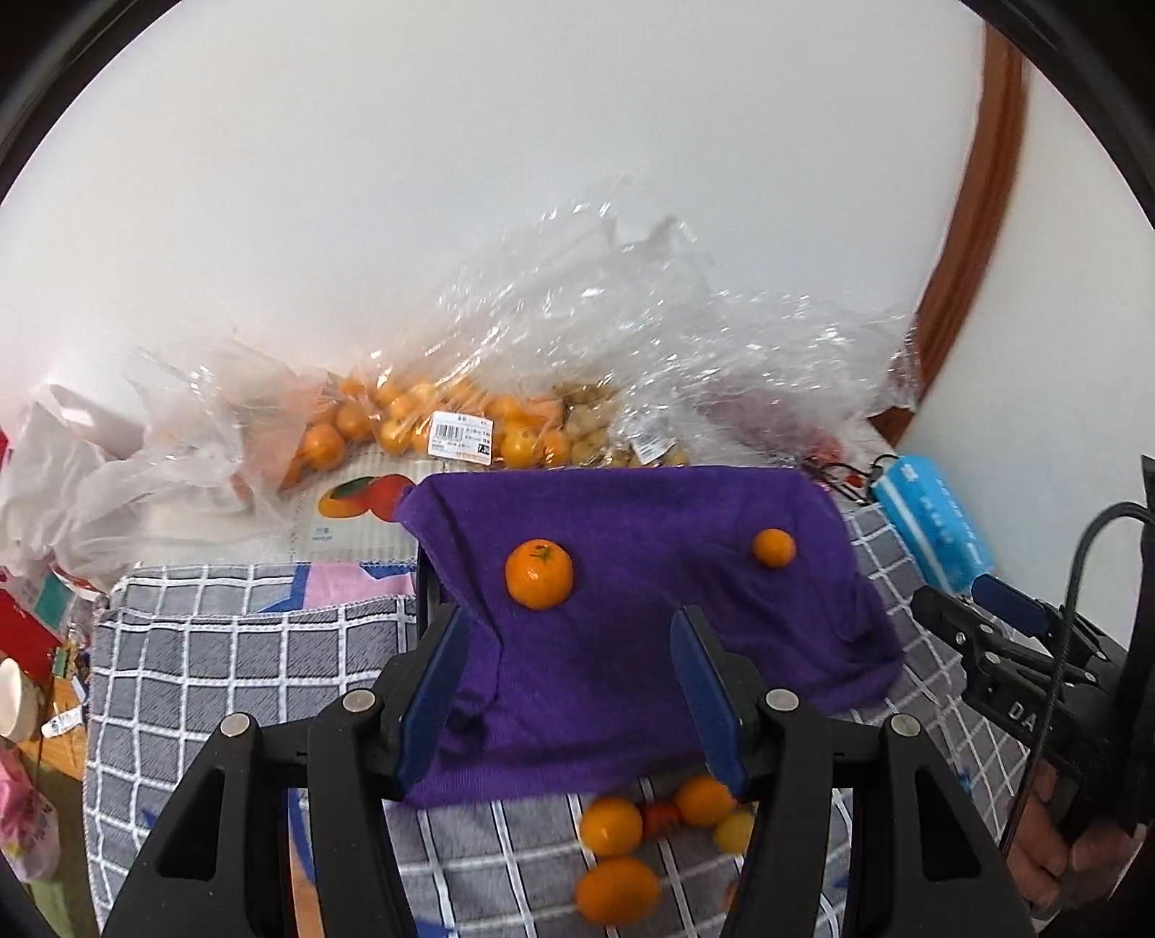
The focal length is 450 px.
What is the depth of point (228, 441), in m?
0.196
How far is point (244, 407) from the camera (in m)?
0.221
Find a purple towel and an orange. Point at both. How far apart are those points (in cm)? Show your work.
Purple towel: pixel (571, 695), depth ≈ 24.6 cm
Orange: pixel (539, 571), depth ≈ 26.4 cm
Offset across the image ≈ 7.5 cm
Depth offset = 26.4 − 24.6 = 1.8 cm
Total distance = √(offset across the image² + depth offset²) = √(7.5² + 1.8²) = 7.7 cm
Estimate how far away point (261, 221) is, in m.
0.251
